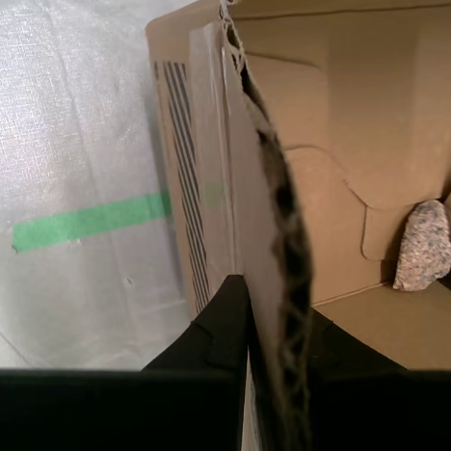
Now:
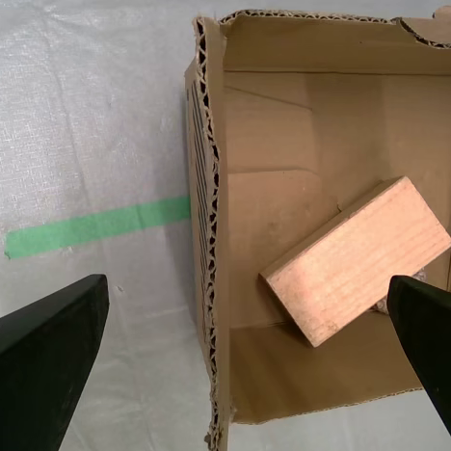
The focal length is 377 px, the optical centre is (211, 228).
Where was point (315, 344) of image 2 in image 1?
moved
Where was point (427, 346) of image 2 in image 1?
on the gripper
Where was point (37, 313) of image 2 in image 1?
on the gripper
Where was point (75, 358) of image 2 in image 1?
on the gripper
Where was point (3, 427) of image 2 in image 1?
on the gripper
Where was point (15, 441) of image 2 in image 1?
on the gripper
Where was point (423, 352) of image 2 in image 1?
on the gripper
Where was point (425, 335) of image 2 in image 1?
on the gripper
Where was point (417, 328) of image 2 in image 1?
on the gripper
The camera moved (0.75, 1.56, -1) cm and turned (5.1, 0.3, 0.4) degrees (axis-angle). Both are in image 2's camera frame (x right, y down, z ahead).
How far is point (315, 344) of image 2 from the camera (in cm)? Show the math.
Same point in image 1: it moved, so can't triangulate
Depth ≈ 25.2 cm
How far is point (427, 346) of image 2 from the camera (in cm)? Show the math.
Same point in image 1: it moves with the camera, so can't triangulate
Depth ≈ 8.8 cm
